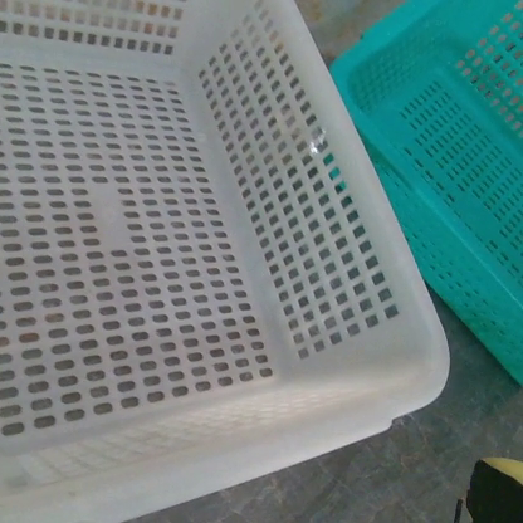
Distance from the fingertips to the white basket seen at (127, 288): two hundred twenty-seven millimetres.
